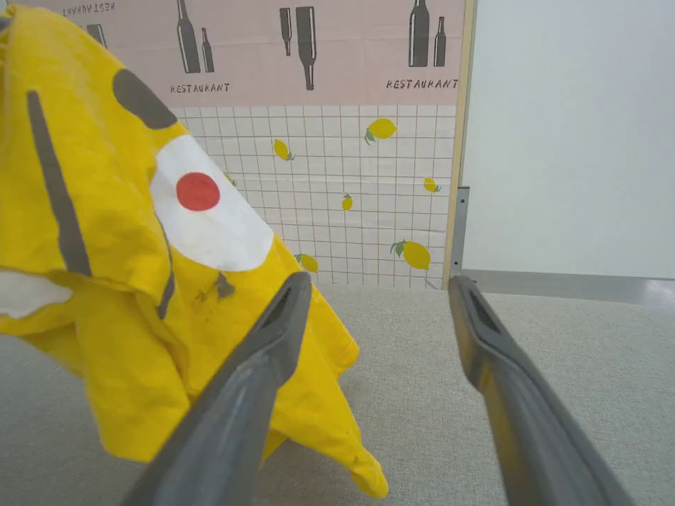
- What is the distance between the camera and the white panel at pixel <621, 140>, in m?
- 0.918 meters
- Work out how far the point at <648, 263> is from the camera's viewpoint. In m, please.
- 1.036 meters
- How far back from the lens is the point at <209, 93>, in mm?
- 959 millimeters
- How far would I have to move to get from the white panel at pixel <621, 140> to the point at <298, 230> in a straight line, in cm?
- 98.2 centimeters
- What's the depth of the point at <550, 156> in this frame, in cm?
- 98.1 centimeters
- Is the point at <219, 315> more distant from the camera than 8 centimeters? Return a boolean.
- true
